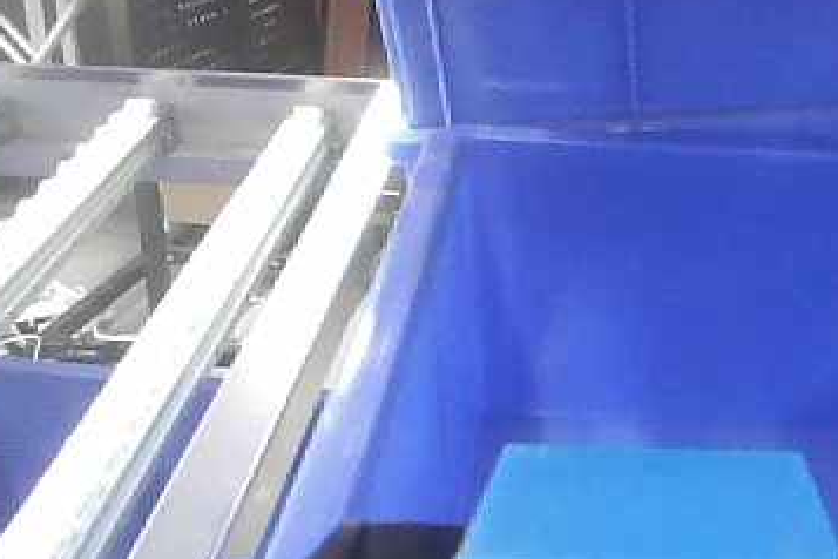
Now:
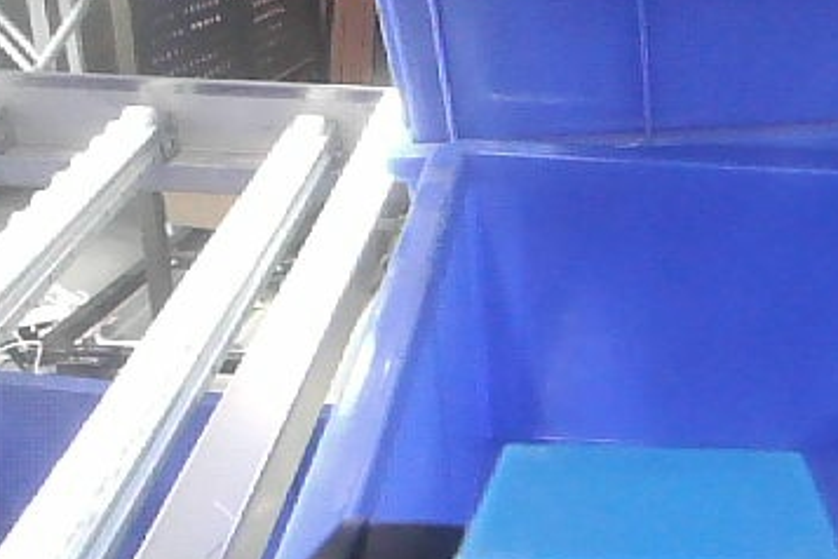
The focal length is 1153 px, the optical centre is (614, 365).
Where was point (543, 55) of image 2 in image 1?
[535, 44]
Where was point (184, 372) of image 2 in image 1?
[185, 358]
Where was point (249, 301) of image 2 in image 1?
[247, 293]
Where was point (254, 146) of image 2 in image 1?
[254, 137]
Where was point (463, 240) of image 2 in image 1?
[458, 222]
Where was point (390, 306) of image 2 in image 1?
[387, 287]
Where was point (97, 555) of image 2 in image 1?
[106, 527]
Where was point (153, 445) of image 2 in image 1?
[159, 423]
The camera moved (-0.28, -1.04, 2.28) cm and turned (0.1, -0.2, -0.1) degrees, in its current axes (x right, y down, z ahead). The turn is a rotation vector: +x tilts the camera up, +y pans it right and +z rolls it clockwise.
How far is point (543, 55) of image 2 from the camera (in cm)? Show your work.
Match in image 1: (535, 44)
Lens distortion: small
Corrected for the turn = (535, 44) rotated by (-0.1, 0.2, 0.1) degrees = (540, 46)
Shift in y = 46 - 55 = -9 px, too small to triangulate
Depth: about 57.1 cm
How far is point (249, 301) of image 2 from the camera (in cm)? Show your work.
Match in image 1: (247, 293)
Lens distortion: small
Corrected for the turn = (247, 293) rotated by (-0.1, 0.2, 0.1) degrees = (252, 294)
Shift in y = 294 - 301 = -7 px, too small to triangulate
Depth: about 82.5 cm
